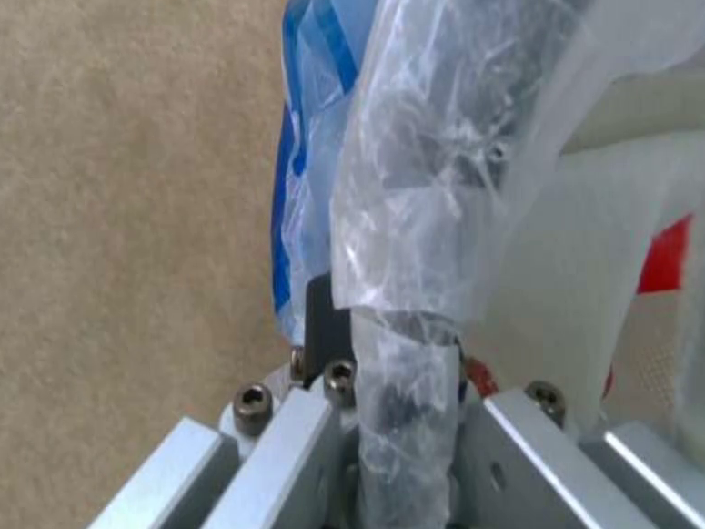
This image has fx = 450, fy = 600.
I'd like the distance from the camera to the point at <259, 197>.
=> approximately 44.6 cm
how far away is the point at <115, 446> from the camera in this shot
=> approximately 34.5 cm
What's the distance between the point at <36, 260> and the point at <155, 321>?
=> approximately 10.3 cm
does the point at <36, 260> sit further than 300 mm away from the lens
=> yes
